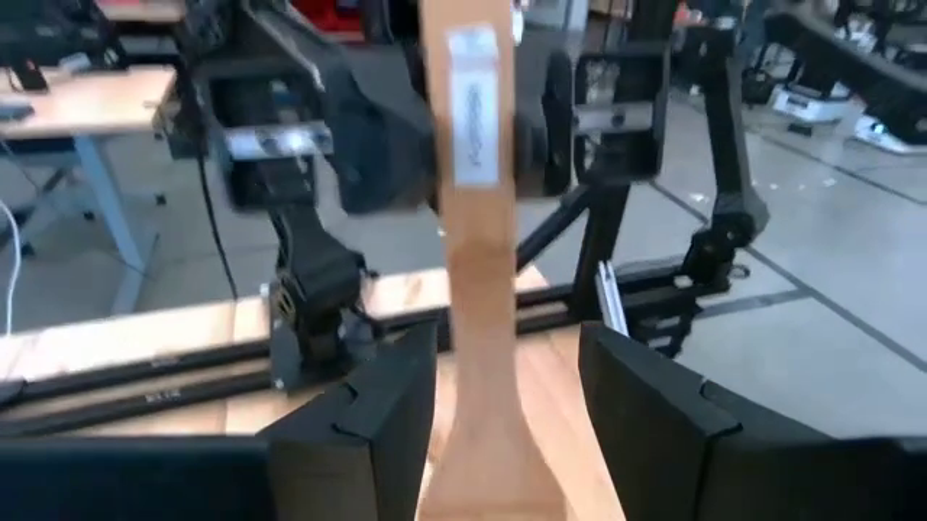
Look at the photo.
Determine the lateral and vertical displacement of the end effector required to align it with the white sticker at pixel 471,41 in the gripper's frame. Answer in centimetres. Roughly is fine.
You'd move 1 centimetre left and 7 centimetres up.
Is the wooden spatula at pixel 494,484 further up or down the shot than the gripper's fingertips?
In the shot, the wooden spatula at pixel 494,484 appears further down.
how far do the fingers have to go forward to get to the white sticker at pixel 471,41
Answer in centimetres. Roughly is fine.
3 centimetres ahead.
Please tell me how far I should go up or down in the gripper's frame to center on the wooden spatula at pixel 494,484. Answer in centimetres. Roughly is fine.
Go 7 centimetres down.
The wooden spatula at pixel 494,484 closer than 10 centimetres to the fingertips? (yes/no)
Yes.
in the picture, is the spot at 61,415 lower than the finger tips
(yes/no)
Yes.
